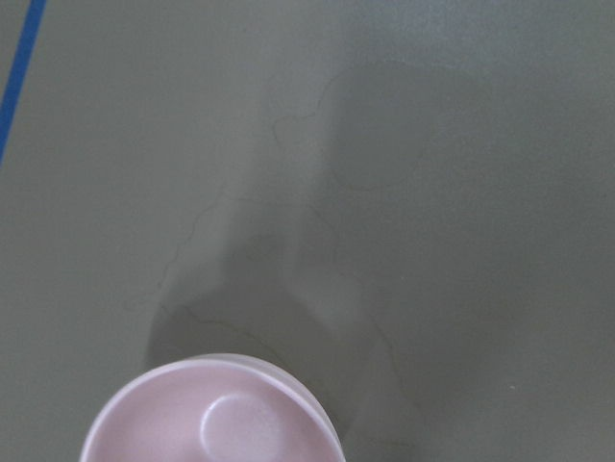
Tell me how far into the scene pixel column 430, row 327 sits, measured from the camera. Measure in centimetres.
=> 23.2 cm
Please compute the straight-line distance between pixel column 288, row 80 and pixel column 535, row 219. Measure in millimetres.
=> 147 mm
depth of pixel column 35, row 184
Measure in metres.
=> 0.256 m
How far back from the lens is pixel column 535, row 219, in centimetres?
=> 22.5 cm
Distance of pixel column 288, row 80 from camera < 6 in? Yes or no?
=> no
